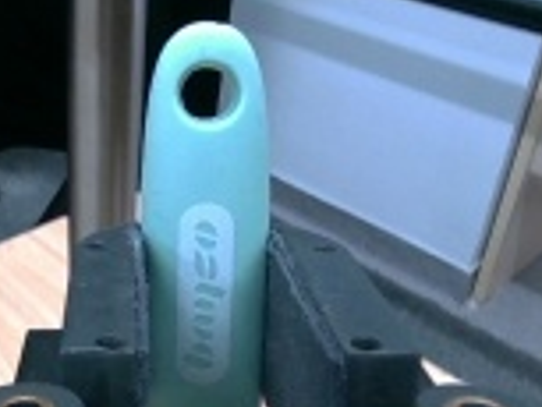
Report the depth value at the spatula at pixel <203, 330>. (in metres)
0.100 metres
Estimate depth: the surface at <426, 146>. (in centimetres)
165.2 centimetres
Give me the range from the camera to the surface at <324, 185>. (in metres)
1.848 metres
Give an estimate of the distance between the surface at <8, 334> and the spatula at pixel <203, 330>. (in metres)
0.532 metres
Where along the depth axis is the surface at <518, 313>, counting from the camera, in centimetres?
170.1 centimetres
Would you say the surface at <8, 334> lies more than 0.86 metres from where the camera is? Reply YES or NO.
NO
